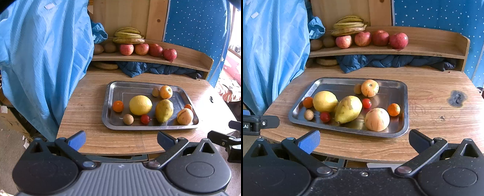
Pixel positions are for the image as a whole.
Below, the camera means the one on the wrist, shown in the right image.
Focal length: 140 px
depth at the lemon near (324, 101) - 32 cm.
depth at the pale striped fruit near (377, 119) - 27 cm.
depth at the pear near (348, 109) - 29 cm.
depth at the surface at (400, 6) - 45 cm.
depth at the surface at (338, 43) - 50 cm.
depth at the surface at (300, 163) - 6 cm.
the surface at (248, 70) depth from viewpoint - 33 cm.
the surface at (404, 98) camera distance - 35 cm.
